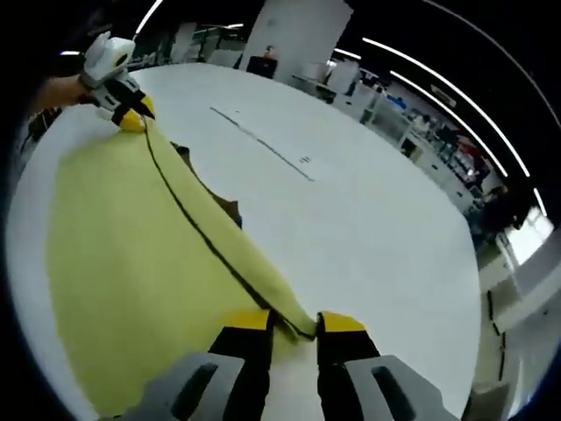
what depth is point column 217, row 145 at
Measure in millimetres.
225 millimeters
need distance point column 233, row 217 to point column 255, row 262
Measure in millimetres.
48 millimeters
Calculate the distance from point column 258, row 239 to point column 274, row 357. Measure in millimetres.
94 millimeters
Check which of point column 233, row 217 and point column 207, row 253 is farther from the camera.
point column 233, row 217
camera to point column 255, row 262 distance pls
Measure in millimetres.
126 millimeters
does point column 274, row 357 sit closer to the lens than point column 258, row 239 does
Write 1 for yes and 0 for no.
1
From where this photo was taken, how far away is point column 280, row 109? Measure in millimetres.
419 millimeters
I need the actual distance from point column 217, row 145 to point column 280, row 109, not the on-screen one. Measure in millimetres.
286 millimeters
